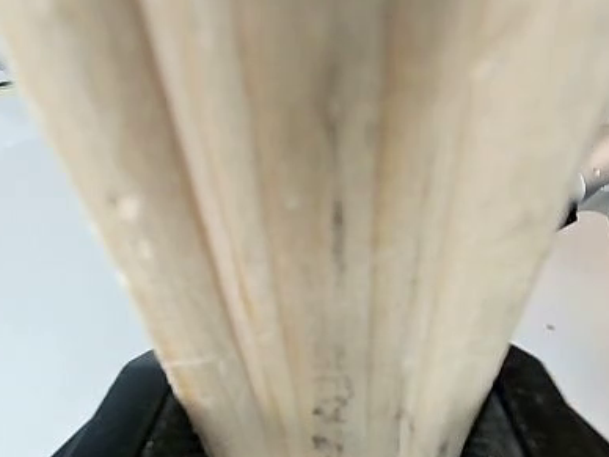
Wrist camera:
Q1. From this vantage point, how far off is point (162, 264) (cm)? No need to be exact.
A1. approximately 5 cm

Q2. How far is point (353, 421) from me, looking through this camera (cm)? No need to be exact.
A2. approximately 6 cm

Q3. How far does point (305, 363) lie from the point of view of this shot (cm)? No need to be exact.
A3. approximately 6 cm

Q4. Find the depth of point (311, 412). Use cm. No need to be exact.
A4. approximately 6 cm

